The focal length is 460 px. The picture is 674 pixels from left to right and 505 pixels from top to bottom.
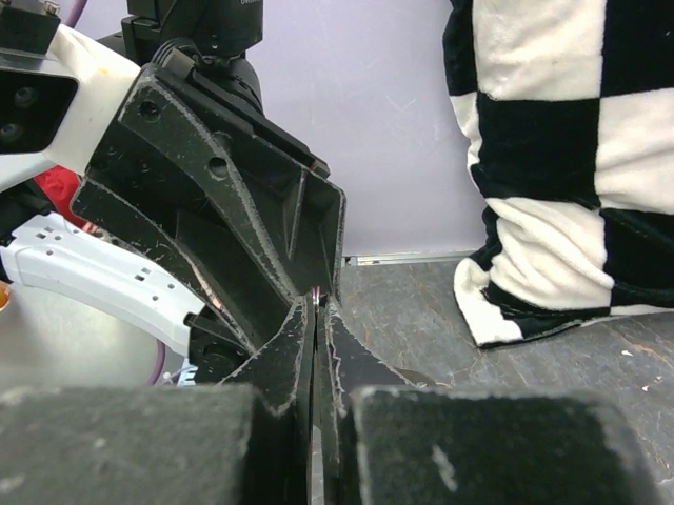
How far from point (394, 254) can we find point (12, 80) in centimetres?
57.9

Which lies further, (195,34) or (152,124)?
(195,34)

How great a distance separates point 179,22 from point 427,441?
25.0cm

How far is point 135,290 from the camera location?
402mm

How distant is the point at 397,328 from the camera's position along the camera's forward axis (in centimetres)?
57.1

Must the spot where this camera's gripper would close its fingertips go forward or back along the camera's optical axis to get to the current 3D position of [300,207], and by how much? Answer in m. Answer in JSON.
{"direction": "forward", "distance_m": 0.049}

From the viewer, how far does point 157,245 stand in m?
0.191

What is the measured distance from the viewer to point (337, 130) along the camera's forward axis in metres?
0.635

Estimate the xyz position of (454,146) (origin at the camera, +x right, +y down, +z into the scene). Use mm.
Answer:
(164, -148, 643)

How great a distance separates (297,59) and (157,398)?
0.603 metres

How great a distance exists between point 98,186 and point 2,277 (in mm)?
322

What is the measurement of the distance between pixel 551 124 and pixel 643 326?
0.282 meters

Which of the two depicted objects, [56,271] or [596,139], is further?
[596,139]

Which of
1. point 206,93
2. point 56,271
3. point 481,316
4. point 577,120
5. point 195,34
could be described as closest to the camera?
point 206,93

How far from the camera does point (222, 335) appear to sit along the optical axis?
38.3 cm

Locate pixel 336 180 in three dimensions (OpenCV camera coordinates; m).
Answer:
(-0.001, -0.108, 0.683)

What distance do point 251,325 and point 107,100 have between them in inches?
4.19

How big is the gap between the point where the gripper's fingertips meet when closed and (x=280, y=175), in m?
0.076

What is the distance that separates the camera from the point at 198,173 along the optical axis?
17.2 cm

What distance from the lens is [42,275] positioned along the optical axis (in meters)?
0.407

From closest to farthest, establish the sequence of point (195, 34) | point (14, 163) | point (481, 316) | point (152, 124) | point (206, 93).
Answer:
1. point (152, 124)
2. point (206, 93)
3. point (195, 34)
4. point (14, 163)
5. point (481, 316)

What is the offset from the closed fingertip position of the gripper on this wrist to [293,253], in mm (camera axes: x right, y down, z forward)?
(-11, -17, 31)

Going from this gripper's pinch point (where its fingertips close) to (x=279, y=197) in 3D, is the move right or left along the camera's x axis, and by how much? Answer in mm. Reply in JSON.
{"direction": "left", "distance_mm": 19}

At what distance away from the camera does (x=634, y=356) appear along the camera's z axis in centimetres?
51.7

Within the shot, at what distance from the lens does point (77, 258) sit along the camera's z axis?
0.405 meters

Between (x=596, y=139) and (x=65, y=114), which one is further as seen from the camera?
(x=596, y=139)

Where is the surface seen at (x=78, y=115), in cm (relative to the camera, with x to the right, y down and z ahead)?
(-10.5, -5.6, 18.1)
